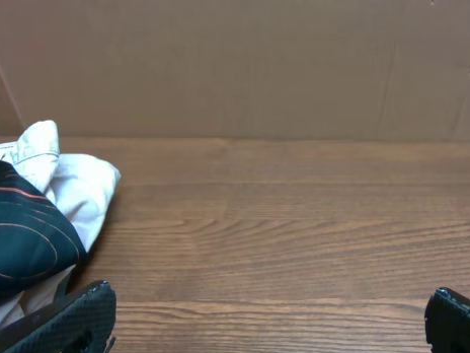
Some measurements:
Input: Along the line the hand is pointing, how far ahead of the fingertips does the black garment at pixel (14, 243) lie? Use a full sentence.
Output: Looking down the gripper's axis, the fingertips are behind the black garment at pixel (14, 243) by 98 mm.
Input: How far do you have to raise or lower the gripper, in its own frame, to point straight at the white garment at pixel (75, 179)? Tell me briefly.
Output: It's 81 mm down in the gripper's frame.
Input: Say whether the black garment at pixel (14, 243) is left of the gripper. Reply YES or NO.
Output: YES.
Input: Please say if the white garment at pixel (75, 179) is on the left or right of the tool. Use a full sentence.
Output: From the hand's current position, the white garment at pixel (75, 179) is to the left.
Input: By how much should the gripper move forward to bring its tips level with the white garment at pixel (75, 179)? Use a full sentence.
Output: Projected onto the approach axis, the distance from the fingertips to the white garment at pixel (75, 179) comes to 252 mm.
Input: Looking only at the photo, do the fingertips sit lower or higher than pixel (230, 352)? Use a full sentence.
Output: The fingertips are higher in the photo.
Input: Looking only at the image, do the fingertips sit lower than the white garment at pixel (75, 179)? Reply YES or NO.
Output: YES.
